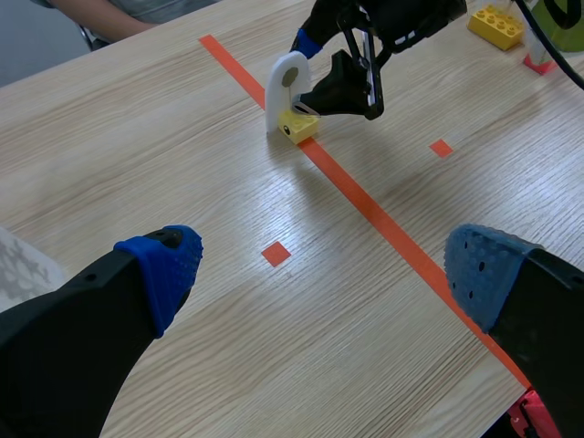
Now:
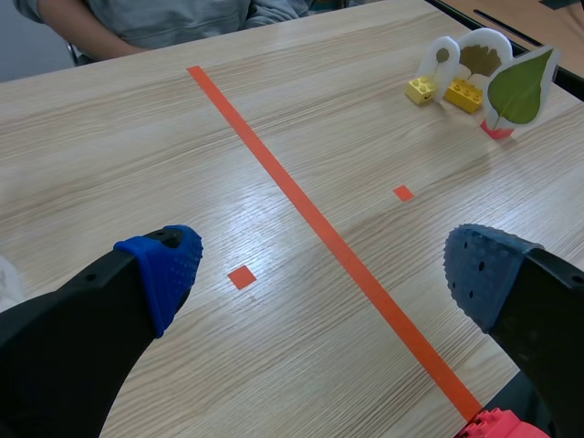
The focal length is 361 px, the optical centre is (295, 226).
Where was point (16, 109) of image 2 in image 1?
[38, 105]
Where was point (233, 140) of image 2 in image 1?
[253, 111]
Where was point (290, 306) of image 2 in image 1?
[328, 279]
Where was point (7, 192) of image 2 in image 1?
[41, 189]
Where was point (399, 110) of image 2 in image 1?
[430, 56]
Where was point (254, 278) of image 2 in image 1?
[288, 254]
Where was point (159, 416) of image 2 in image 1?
[207, 397]
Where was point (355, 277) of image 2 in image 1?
[394, 244]
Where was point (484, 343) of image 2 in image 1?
hidden
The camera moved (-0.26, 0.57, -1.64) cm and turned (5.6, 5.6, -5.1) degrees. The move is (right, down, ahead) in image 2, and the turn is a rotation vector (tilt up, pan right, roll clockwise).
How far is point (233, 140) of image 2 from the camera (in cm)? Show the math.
Same point in image 1: (253, 111)
Lens distortion: small
Corrected for the turn = (253, 111) rotated by (-5.6, -5.6, 5.1) degrees = (227, 143)
Disparity in x = 227 - 233 = -6 px, too small to triangulate
Depth by eye: about 43.1 cm
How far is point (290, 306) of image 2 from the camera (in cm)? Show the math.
Same point in image 1: (328, 279)
Lens distortion: small
Corrected for the turn = (328, 279) rotated by (-5.6, -5.6, 5.1) degrees = (286, 317)
Disparity in y = 317 - 306 = 11 px
Pixels from centre = 317 - 226 = 91 px
Depth = (focal length * move down - pixels from centre * move ahead) / disparity = (361 * 0.57 - 91 * (-1.64)) / 11 = (205.77 - (-149.24)) / 11 = 355.01 / 11 = 32.3 cm
